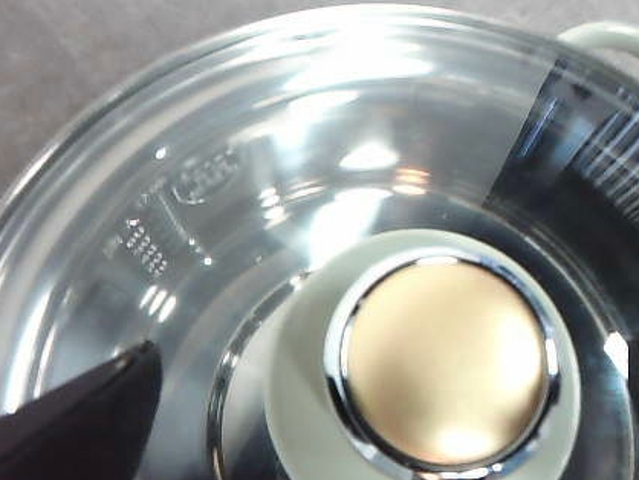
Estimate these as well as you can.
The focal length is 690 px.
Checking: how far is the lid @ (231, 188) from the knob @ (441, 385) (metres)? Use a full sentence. The segment joining the lid @ (231, 188) and the knob @ (441, 385) has a length of 0.125 metres.
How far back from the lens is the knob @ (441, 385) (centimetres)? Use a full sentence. The z-distance from the camera to the knob @ (441, 385) is 12.9 centimetres.
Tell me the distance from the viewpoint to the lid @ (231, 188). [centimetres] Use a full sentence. The depth of the lid @ (231, 188) is 23.4 centimetres.
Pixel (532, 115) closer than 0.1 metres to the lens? No
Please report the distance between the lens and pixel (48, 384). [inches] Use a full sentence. In camera coordinates, pixel (48, 384) has a depth of 8.0 inches.
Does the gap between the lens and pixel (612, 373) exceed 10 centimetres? Yes
